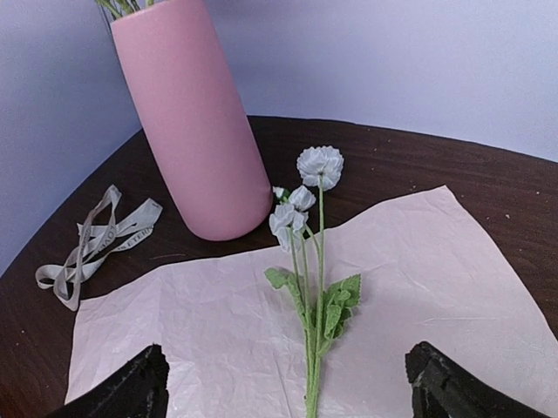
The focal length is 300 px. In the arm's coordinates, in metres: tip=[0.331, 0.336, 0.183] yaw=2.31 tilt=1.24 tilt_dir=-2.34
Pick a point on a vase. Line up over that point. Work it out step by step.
Vase: pixel (171, 56)
Going straight down, the gripper lands at: (324, 414)
Gap right in the picture ≈ -0.079 m
Gap up in the picture ≈ 0.206 m
Picture right, in the arm's axes = (cos(yaw), sin(yaw)) = (cos(2.31), sin(2.31)) = (-0.674, 0.739)
Picture up, in the arm's axes = (-sin(yaw), cos(yaw)) = (-0.739, -0.674)
Move = gap right × picture right + gap up × picture up = -0.079 × (-0.674, 0.739) + 0.206 × (-0.739, -0.674) = (-0.099, -0.197) m
Goal = tip + move = (0.331, 0.336) + (-0.099, -0.197) = (0.232, 0.139) m
Length of the move = √((-0.099)² + (-0.197)²) = 0.220 m
Lined up already (within 0.02 m)? 0.220 ≥ 0.02, so no
